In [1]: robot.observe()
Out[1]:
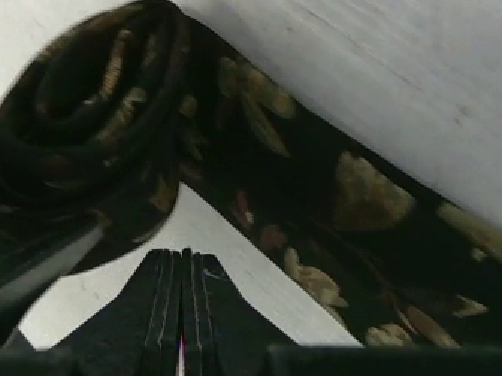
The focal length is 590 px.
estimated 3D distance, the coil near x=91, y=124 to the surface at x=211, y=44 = 5.0 centimetres
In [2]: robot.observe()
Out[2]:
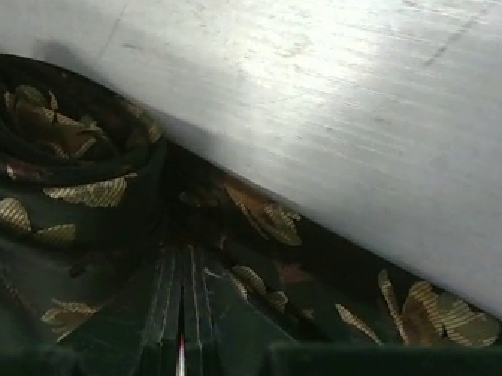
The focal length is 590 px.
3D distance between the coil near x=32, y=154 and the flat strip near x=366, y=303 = 8.6 centimetres
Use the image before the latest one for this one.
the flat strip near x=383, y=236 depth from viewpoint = 15.4 centimetres
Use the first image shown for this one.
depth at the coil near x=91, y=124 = 14.5 centimetres
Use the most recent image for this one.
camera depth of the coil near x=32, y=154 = 12.8 centimetres
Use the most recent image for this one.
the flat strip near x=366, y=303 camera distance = 14.5 centimetres
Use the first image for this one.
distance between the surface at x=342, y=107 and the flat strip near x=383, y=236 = 3.5 centimetres
